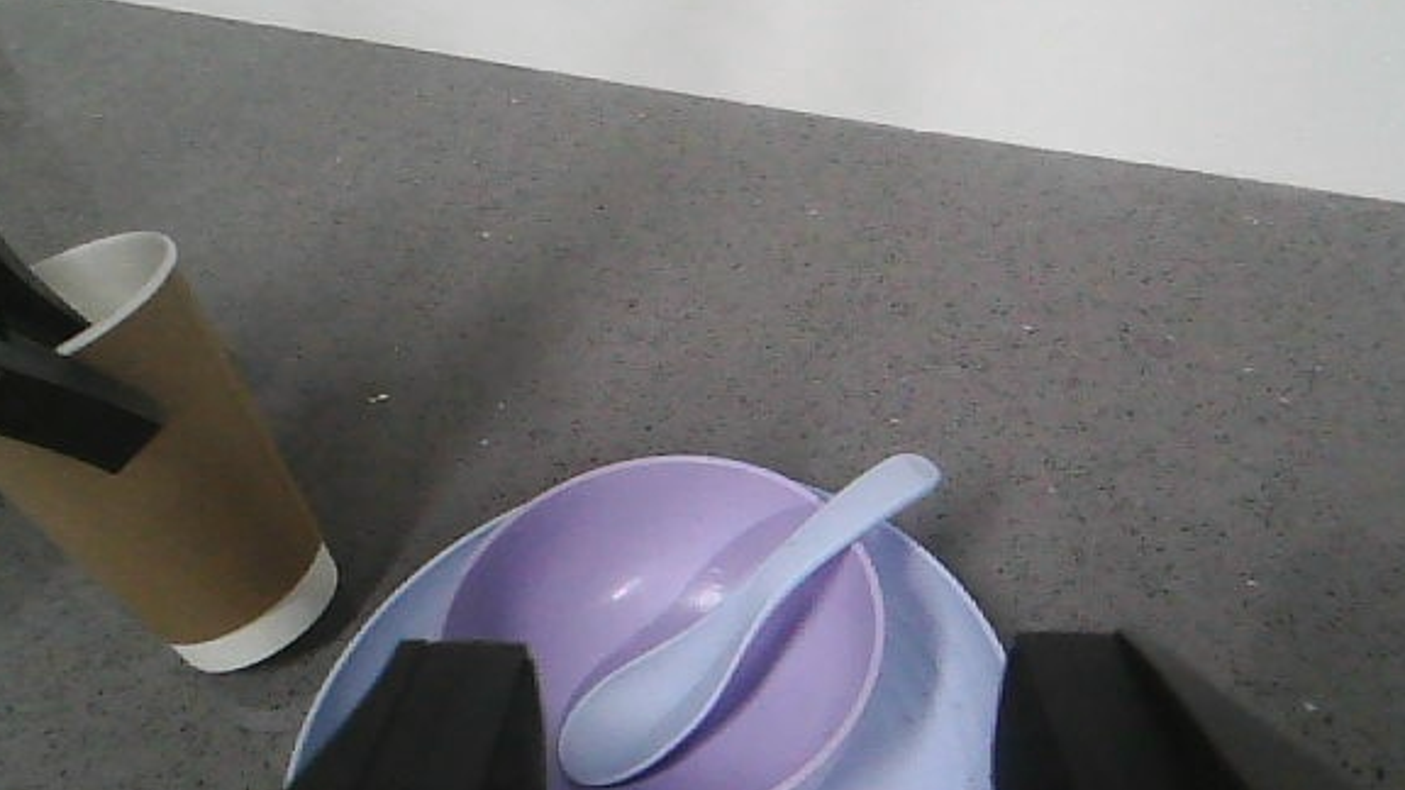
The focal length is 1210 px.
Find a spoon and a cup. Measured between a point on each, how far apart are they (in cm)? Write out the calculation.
Spoon: at (715, 637), depth ≈ 38.5 cm
Cup: at (162, 469), depth ≈ 34.0 cm
Difference across the image ≈ 16.3 cm
Depth difference = 38.5 − 34.0 = 4.5 cm
Total distance = √(difference across the image² + depth difference²) = √(16.3² + 4.5²) = 16.9 cm
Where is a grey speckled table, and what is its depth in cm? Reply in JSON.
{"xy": [1154, 369], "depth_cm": 51.2}
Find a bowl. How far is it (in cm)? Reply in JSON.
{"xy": [767, 698], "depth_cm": 39.5}
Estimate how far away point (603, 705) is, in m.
0.393
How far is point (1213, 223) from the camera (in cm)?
58.1
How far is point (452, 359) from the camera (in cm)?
54.2
